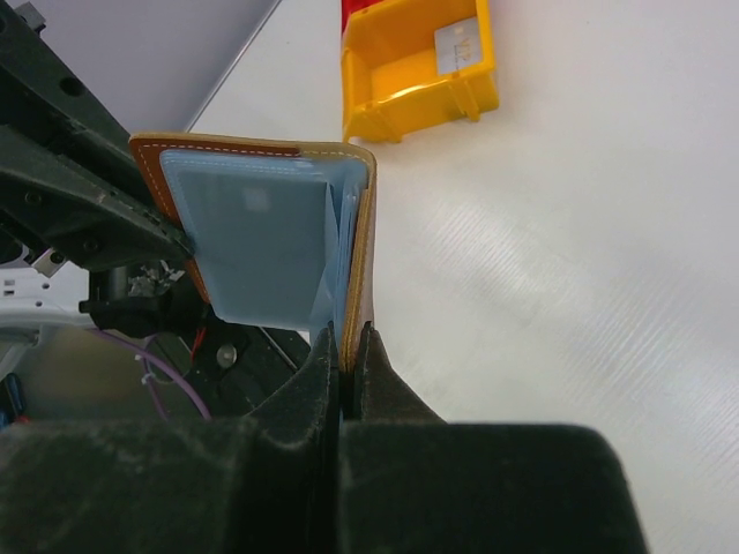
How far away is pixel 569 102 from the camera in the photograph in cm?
43.9

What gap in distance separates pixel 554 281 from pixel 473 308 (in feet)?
0.254

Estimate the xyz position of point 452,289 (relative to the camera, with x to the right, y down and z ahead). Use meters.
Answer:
(0.079, 0.010, 0.450)

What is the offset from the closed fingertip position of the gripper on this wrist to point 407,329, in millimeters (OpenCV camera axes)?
(41, 31, 312)

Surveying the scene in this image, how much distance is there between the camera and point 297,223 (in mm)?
172

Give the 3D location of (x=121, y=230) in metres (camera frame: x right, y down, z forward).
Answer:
(-0.102, -0.020, 0.183)

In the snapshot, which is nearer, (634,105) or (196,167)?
(196,167)

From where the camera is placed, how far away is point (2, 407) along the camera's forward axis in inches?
27.86

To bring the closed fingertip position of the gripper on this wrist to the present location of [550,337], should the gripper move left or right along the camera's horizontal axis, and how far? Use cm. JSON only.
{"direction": "right", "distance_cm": 16.3}

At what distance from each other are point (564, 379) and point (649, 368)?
6.6 centimetres

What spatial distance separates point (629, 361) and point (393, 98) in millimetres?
315

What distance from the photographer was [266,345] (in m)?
0.534

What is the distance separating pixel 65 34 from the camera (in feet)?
1.822

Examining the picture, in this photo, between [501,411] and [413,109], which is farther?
[413,109]

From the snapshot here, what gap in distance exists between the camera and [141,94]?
0.656 metres

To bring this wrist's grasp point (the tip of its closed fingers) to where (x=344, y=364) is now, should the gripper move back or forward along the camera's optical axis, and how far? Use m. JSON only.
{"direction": "back", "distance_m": 0.038}

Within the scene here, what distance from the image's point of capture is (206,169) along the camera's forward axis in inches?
6.13

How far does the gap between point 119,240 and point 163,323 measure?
0.358 m

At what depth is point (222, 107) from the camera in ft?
2.172

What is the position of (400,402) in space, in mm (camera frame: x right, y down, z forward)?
(5, 23, 86)

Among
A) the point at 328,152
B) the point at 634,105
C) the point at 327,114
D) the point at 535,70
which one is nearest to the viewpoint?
the point at 328,152

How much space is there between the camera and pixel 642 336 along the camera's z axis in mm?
369

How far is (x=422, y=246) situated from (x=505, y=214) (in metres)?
0.089

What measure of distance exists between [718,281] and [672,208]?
0.070 m

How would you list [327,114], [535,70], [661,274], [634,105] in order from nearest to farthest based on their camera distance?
1. [661,274]
2. [634,105]
3. [535,70]
4. [327,114]

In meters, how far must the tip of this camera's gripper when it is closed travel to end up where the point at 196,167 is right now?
0.080
